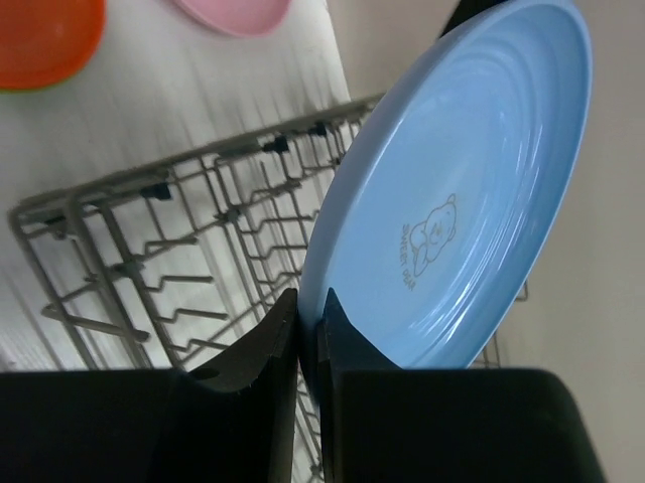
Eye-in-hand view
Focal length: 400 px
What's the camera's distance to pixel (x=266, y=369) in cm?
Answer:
7.4 centimetres
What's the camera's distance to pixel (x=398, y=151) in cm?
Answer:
15.1 centimetres
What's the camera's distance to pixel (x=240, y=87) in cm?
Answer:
40.8 centimetres
